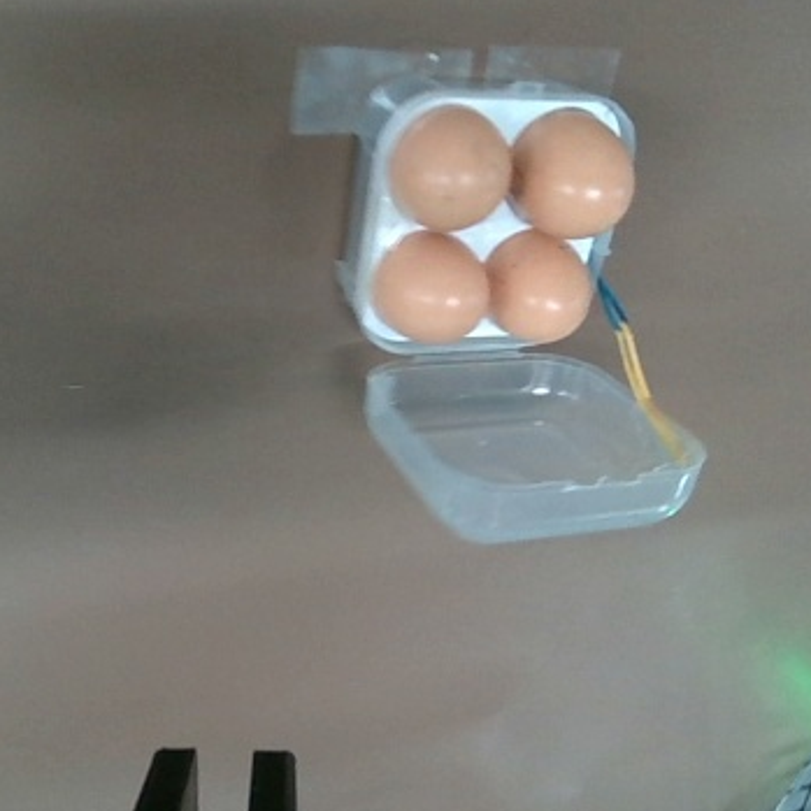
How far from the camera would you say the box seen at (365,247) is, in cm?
34cm.
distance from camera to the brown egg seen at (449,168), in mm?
309mm.
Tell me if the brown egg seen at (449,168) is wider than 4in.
No.
